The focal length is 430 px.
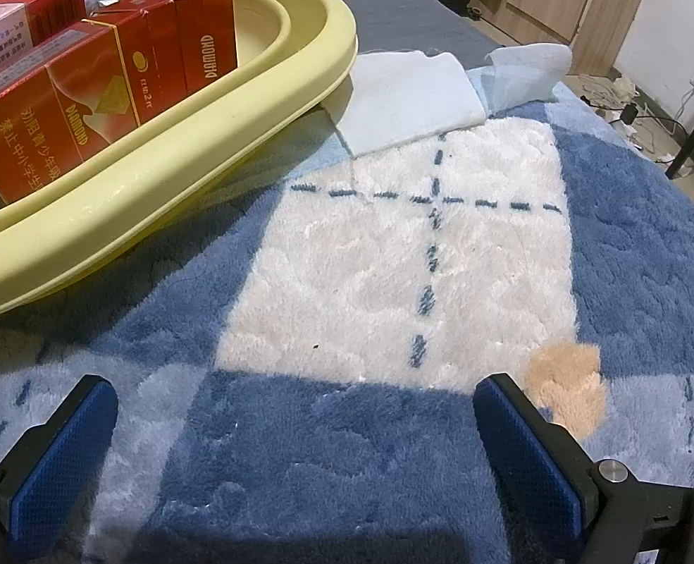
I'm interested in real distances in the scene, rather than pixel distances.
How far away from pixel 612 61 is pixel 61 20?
1.915 metres

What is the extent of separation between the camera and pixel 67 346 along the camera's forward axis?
9.9cm

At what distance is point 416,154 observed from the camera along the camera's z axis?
6.09 inches

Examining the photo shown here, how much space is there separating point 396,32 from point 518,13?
151.8cm

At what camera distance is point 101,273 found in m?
0.115

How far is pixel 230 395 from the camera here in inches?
3.86

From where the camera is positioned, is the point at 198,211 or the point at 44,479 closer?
the point at 44,479

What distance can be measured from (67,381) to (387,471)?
0.083 meters

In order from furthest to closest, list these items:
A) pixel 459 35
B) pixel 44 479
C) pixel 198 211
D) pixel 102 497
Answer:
pixel 459 35 → pixel 198 211 → pixel 102 497 → pixel 44 479

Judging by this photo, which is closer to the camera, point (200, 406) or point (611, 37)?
point (200, 406)

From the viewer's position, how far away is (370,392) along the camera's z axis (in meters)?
0.104

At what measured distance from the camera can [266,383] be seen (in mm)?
101

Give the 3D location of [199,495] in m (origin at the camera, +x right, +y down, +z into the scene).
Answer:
(-0.031, 0.047, 0.083)

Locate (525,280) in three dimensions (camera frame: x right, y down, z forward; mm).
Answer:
(55, 0, 127)

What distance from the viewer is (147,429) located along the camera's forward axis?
3.54 inches

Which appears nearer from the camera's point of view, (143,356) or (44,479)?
(44,479)

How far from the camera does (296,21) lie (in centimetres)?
18.0

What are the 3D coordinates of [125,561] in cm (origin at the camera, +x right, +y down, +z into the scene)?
(-4.6, 6.3, 7.2)

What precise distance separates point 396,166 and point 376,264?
44mm

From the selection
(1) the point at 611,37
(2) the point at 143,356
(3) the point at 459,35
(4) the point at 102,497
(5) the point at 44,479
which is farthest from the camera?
(1) the point at 611,37

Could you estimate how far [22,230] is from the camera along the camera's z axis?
0.288 feet

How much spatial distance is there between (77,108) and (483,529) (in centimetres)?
17.6

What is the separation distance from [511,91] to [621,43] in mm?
1744
